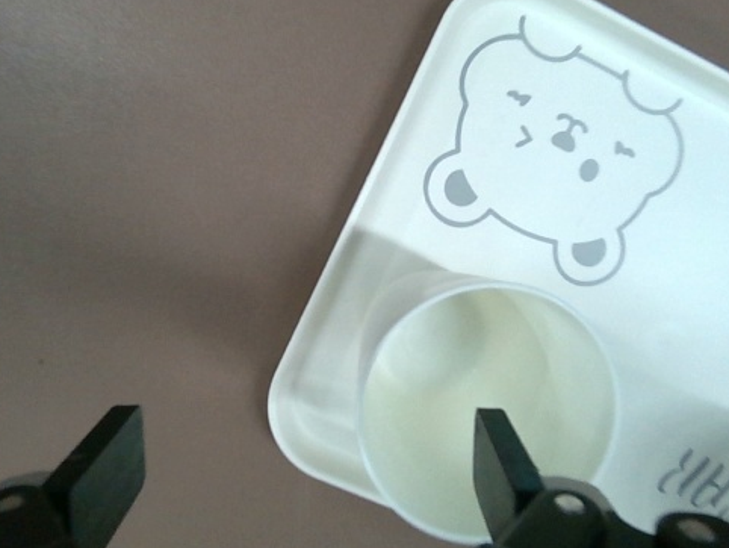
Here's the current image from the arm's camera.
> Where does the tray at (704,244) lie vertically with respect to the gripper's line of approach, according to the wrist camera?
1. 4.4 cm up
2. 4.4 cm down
1.
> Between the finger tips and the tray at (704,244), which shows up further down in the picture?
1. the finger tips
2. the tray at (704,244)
1.
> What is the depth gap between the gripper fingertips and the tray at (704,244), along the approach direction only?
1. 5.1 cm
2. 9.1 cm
2.
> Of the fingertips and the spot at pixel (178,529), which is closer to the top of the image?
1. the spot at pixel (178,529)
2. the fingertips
2.
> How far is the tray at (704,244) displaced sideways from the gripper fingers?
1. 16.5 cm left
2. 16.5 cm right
2.
